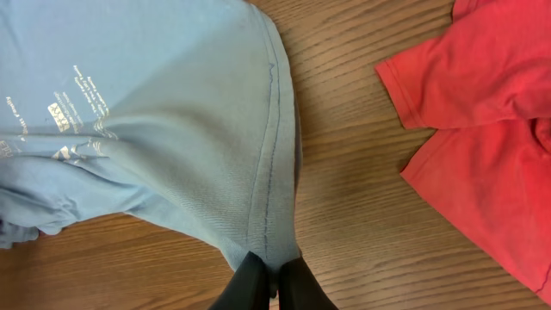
**Is the camera more than 0.4 metres away from the red T-shirt at [483, 111]?**
No.

**Can you tell how far the spot at [428, 220] is from the camera? Give it in m.**
0.306 metres.

**How far away from the viewer does the spot at [190, 91] sit? Give it in m.**
0.314 metres.

**So how far away from us is the spot at [432, 144] in this picture? Give it in m.**
0.291 metres.

**Which is farther out, the spot at [350, 256] or the spot at [429, 67]?**
The spot at [350, 256].

**Depth to the spot at [404, 145], please. Give it in m.**
0.301 metres.

